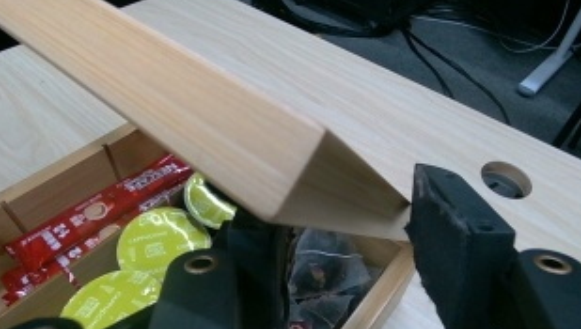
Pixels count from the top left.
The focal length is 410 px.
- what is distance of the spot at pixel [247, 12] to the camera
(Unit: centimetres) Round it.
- 60 centimetres.
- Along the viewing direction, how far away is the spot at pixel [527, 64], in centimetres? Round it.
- 171 centimetres.
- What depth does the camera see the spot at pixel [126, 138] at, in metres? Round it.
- 0.31 metres.
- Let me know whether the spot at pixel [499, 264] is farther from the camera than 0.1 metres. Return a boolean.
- False
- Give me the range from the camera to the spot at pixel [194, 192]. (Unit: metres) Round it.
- 0.27 metres.
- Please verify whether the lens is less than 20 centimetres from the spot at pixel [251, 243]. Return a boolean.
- True
